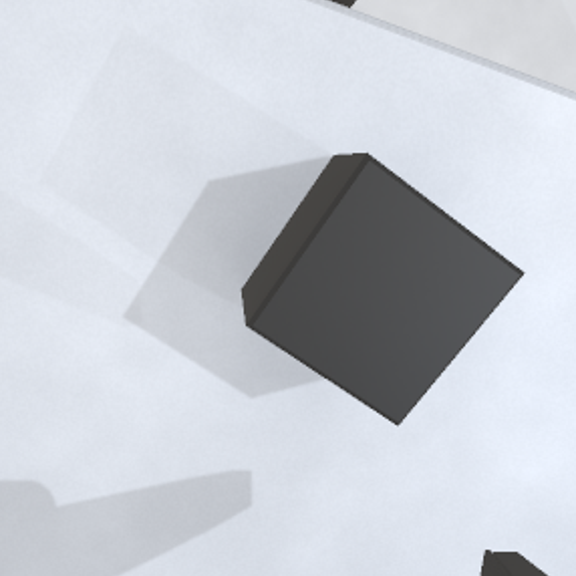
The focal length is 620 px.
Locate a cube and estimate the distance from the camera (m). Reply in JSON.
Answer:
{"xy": [375, 284], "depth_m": 0.114}

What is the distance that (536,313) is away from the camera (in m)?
0.16

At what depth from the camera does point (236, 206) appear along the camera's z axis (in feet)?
0.48

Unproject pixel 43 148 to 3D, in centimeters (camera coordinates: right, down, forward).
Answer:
(-5.5, -3.1, 13.9)

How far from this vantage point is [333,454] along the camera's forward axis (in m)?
0.16

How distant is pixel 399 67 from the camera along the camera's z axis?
0.14 m

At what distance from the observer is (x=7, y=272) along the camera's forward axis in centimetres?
14.3

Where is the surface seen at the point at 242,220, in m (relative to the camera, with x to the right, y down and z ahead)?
(-0.011, -0.015, 0.146)

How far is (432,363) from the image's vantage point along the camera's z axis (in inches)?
4.66

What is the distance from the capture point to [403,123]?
0.15 m

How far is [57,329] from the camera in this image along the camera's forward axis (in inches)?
5.76
